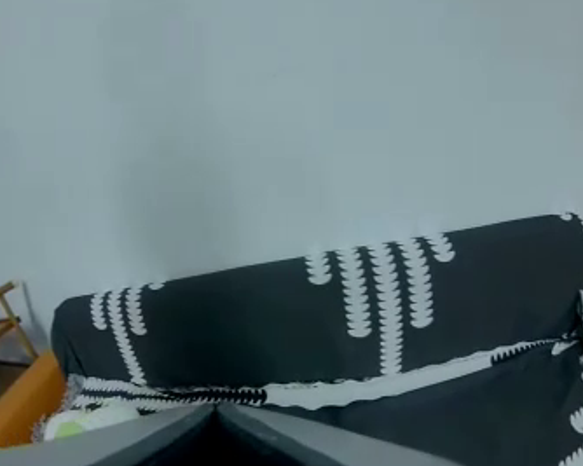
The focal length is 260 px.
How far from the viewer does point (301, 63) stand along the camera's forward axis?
0.464 m

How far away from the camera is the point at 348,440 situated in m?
0.071

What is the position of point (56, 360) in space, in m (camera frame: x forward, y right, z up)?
(0.508, -0.667, -0.360)

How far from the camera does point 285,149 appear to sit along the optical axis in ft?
1.691

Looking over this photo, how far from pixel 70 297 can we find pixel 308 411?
2.469 ft

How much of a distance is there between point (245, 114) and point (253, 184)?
0.447 ft

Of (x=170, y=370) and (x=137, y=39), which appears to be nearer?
(x=137, y=39)

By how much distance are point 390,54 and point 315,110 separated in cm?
17.9

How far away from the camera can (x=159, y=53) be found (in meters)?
0.435

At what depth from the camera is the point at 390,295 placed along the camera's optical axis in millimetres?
530

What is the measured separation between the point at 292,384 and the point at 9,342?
120.1cm

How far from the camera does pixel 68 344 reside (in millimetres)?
549

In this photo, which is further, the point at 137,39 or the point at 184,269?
the point at 184,269

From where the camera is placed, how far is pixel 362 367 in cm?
54.4

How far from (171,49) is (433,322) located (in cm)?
75.1

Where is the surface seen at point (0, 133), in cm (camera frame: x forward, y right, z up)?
(43.7, -75.5, 32.1)

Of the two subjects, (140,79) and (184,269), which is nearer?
(140,79)

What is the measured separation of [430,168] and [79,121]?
75.5cm

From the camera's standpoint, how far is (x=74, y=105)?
0.447m

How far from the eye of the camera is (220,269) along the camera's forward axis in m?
0.589

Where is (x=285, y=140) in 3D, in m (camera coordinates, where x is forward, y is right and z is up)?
(0.509, -0.008, 0.177)
